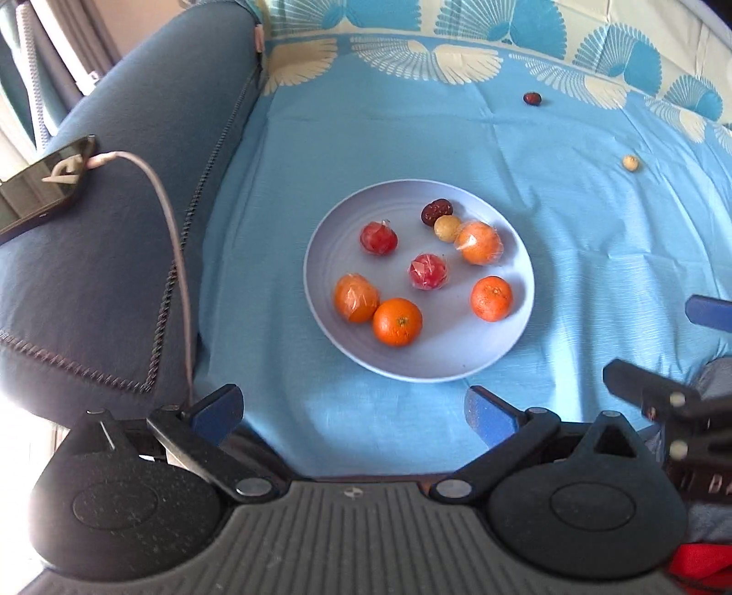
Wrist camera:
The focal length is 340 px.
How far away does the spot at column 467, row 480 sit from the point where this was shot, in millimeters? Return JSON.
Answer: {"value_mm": 62}
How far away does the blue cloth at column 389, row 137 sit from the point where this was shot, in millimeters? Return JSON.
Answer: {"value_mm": 382}
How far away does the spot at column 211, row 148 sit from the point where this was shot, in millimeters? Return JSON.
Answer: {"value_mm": 333}
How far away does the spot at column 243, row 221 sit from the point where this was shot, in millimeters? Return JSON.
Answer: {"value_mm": 320}
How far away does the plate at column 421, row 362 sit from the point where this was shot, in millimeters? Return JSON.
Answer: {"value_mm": 259}
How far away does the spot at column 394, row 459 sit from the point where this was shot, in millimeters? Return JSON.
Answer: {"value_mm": 243}
